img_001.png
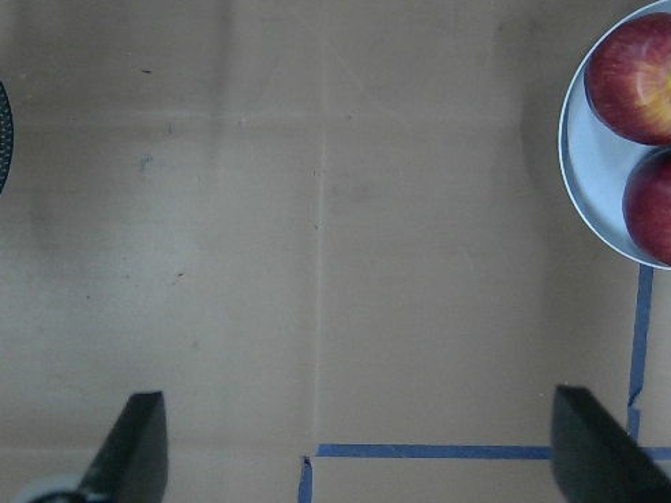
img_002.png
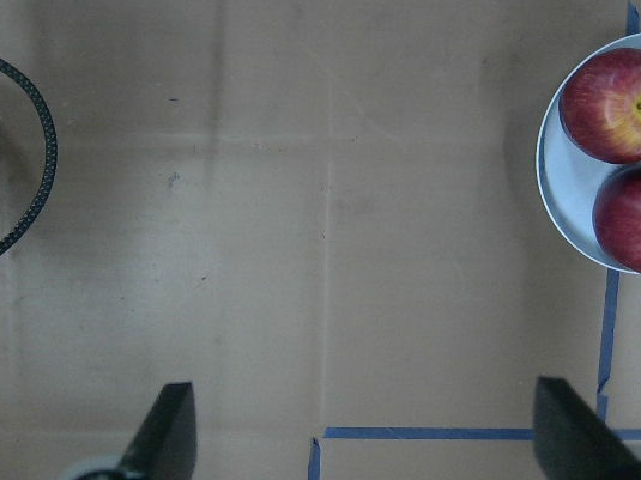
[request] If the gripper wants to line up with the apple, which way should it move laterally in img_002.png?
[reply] Right.
